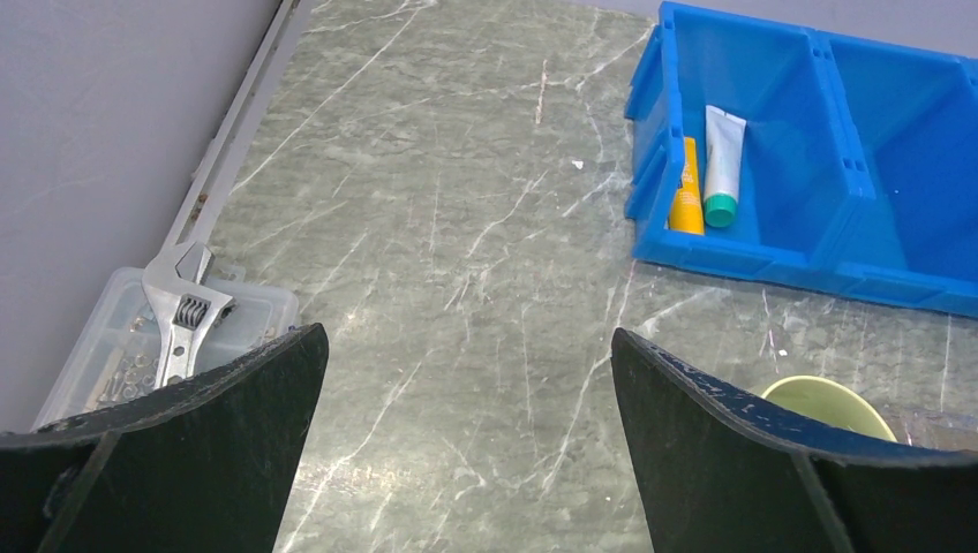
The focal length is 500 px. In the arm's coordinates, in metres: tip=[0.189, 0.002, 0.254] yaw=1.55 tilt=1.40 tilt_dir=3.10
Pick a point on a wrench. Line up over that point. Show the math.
Wrench: at (173, 316)
Where the gripper would land: (436, 466)
Offset right in the picture ≈ -0.187 m
Offset up in the picture ≈ 0.082 m
Picture right, in the arm's axes = (cos(yaw), sin(yaw)) = (cos(1.55), sin(1.55)) = (0.021, 1.000)
Picture up, in the arm's axes = (-sin(yaw), cos(yaw)) = (-1.000, 0.021)
Move = offset right * picture right + offset up * picture up = -0.187 * (0.021, 1.000) + 0.082 * (-1.000, 0.021) = (-0.086, -0.185) m
Goal = tip + move = (0.189, 0.002) + (-0.086, -0.185) = (0.103, -0.183) m
Length of the move = sqrt((-0.086)^2 + (-0.185)^2) = 0.204 m
Lined up before moving (within 0.02 m)? 0.204 >= 0.02, so no
